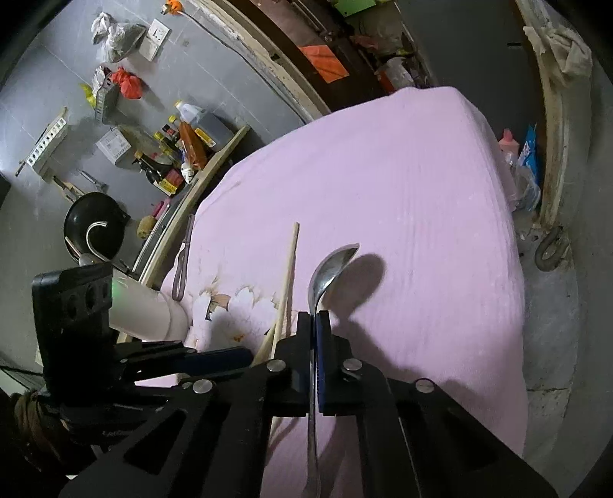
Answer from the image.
Operator: distance camera pixel (326,130)
(in m)
Robot: Approx. 0.271 meters
Operator: What distance is the spoon @ (331,264) from the camera at? (in m)
Robot: Approx. 0.137 meters
Operator: Which one is closer to the lens, pixel (194,188) or the white cup @ (143,312), in this image?
Robot: The white cup @ (143,312)
Operator: From where this photo was taken, how far away is pixel (373,362)? (in m)
Robot: Approx. 0.110 meters
Operator: Does pixel (376,198) lie beyond 0.09 meters of the camera? Reply YES or NO.
Robot: YES
